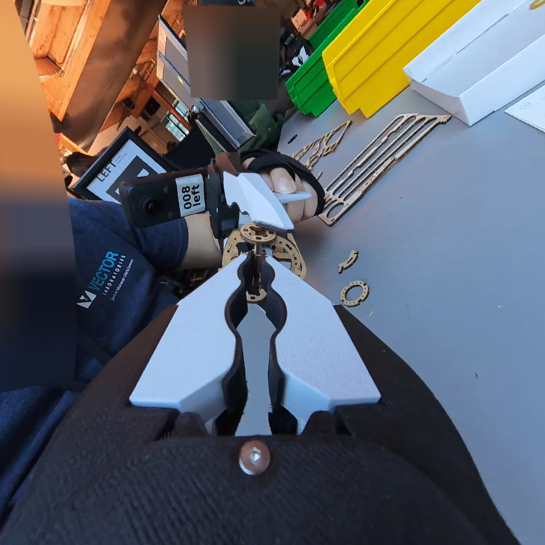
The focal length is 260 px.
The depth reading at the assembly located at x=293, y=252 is 16.0cm.
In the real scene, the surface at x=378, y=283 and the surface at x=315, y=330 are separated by 15.7cm, point to point.
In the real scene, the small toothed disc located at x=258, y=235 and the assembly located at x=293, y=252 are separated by 2.4cm, point to point.
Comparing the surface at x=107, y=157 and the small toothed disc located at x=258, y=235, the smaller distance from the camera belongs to the small toothed disc located at x=258, y=235.
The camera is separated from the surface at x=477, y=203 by 20.5cm.
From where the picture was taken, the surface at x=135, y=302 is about 33.1cm away.
